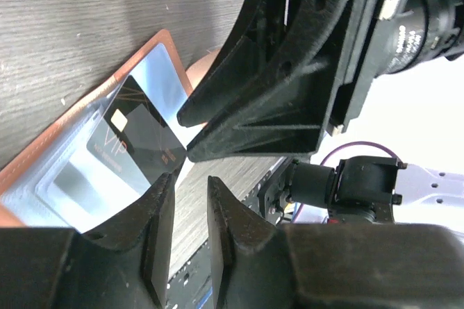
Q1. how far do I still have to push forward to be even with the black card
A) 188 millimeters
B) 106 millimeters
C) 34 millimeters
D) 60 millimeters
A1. C)

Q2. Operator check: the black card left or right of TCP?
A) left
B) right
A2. A)

